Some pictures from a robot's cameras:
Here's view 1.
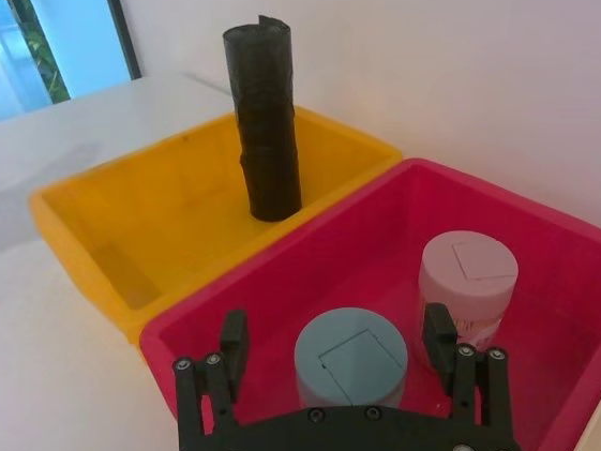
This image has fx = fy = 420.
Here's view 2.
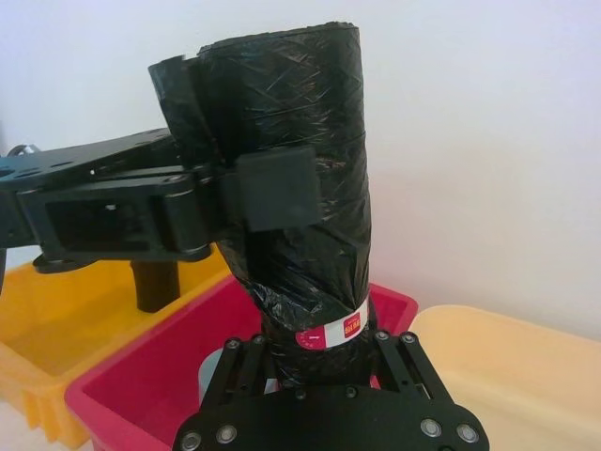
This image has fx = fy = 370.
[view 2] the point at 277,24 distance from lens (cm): 40.8
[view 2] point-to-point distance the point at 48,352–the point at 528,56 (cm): 51.3
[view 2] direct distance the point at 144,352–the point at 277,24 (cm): 35.6
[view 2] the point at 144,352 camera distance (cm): 27.9
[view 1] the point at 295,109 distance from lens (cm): 41.5
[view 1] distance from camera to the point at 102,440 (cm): 24.9
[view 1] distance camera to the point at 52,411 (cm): 26.5
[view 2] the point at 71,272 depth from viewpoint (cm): 40.3
